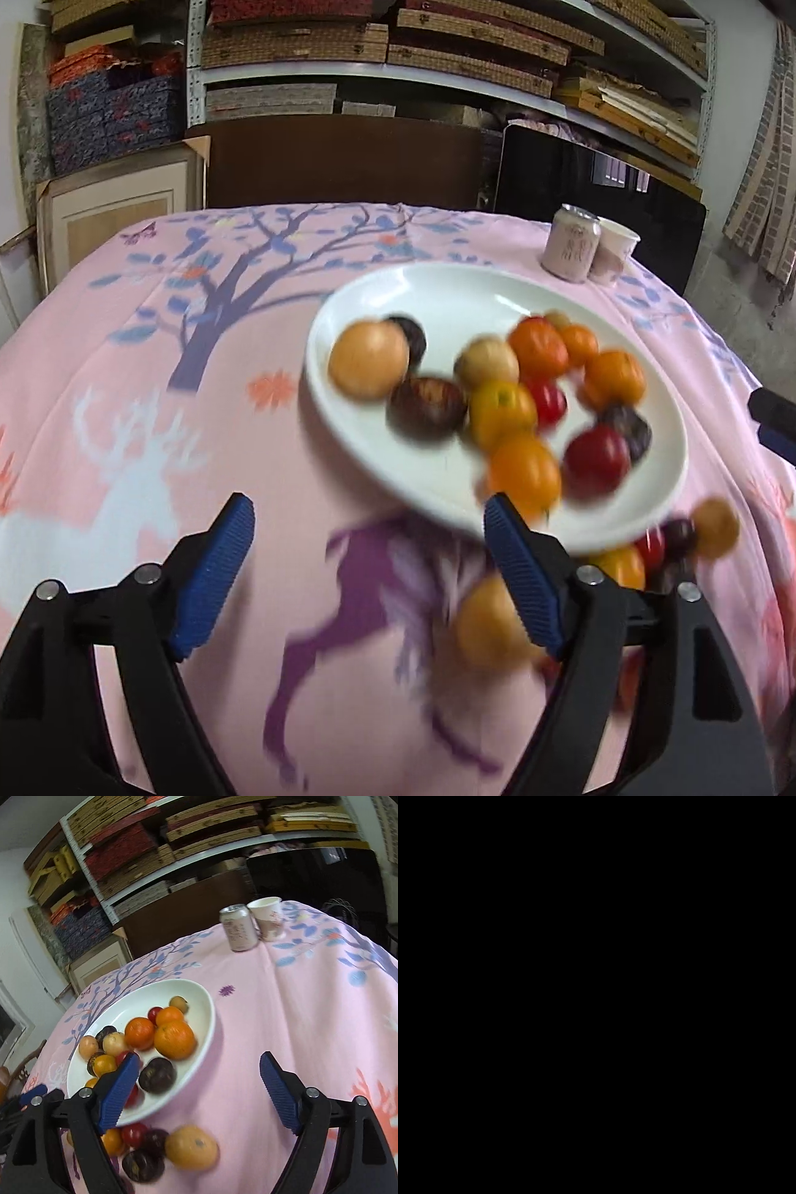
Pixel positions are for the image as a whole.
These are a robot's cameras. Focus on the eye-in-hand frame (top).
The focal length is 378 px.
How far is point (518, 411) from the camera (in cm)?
17.4
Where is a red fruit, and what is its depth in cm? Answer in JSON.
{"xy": [597, 461], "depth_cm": 15.6}
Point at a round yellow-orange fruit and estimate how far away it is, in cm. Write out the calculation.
Pixel: (370, 359)
Endpoints: (340, 334), (398, 384)
Span in pixels = √((398 − 340)² + (384 − 334)²) = 77 px
True span ≈ 4.1 cm
Distance from the camera = focal length × true span / span in pixels = 378 × 4.1 / 77 = 20.1 cm
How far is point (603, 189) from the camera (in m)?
0.904
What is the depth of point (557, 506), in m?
0.172
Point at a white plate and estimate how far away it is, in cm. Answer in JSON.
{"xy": [436, 282], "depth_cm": 30.0}
